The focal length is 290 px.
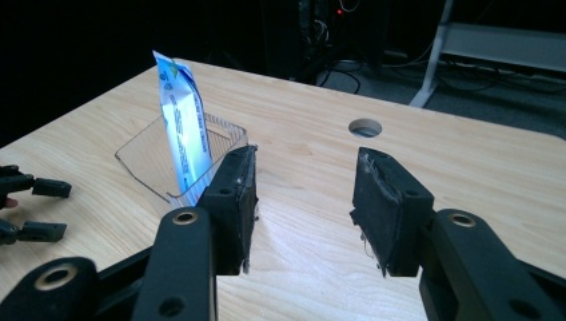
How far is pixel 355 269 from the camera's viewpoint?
283 mm

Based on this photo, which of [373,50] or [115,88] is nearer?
[115,88]

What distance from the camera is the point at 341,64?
198.7cm

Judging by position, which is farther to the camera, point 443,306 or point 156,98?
point 156,98

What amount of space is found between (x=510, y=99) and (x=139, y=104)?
69.88 inches

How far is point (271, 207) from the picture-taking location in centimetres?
34.9

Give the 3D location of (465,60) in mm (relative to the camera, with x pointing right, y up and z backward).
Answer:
(1122, 610, -1767)

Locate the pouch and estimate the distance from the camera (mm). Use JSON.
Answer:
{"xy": [180, 127], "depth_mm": 295}

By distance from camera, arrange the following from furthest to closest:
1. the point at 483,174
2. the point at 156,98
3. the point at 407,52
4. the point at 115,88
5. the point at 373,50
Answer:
the point at 407,52, the point at 373,50, the point at 115,88, the point at 156,98, the point at 483,174

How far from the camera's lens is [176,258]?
5.7 cm

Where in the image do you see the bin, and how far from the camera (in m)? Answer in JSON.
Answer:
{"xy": [151, 159], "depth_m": 0.321}

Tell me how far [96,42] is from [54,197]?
84.1cm

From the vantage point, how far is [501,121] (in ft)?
4.60

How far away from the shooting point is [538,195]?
32.1 cm

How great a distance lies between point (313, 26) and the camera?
1.75 metres

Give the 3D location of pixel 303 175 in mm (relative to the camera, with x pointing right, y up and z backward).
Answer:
(28, -20, -382)

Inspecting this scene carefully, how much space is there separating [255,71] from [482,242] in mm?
1829

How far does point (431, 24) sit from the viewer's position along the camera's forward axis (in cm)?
171.0

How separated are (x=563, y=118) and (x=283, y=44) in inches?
56.18
